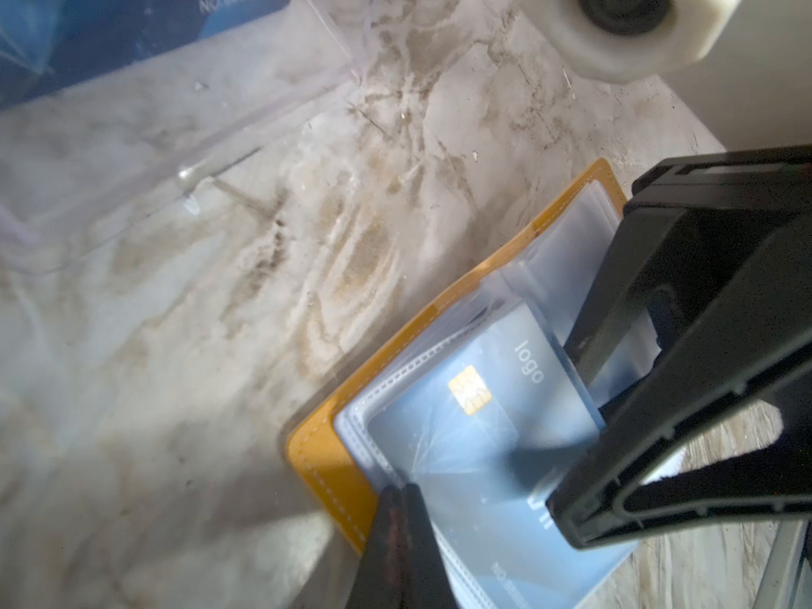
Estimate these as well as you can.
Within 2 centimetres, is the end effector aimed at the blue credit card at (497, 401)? No
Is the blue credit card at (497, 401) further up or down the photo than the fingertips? Up
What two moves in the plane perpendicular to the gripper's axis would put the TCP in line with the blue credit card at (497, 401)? 27 millimetres to the right and 22 millimetres up
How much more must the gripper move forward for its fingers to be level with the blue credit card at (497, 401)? 14 millimetres
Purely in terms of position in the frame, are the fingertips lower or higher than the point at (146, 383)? Lower
